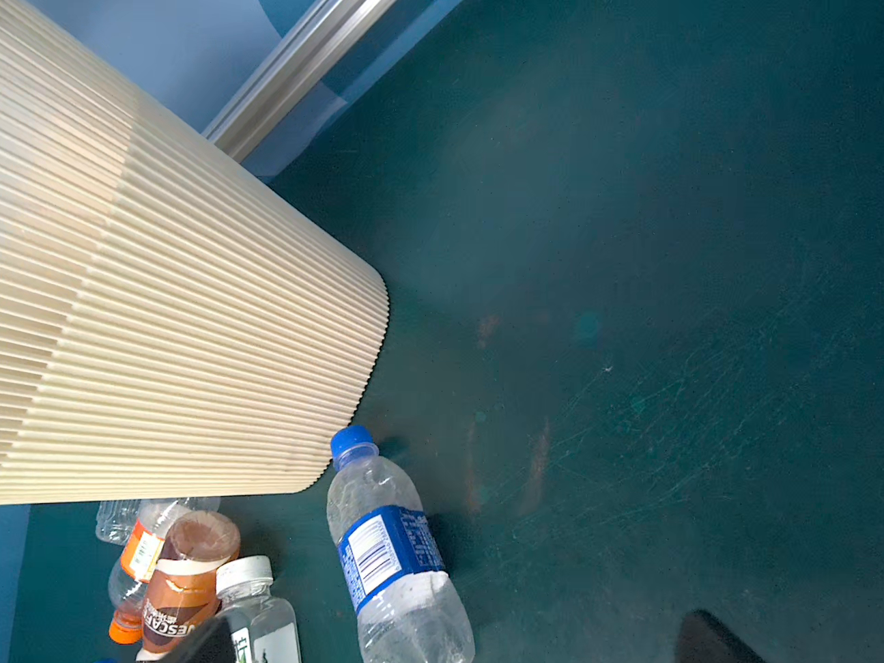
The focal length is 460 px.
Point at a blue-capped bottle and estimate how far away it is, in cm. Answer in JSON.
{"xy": [414, 627], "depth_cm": 23.7}
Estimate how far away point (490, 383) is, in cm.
30.4
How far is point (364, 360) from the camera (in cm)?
35.5
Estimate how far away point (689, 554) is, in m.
0.220
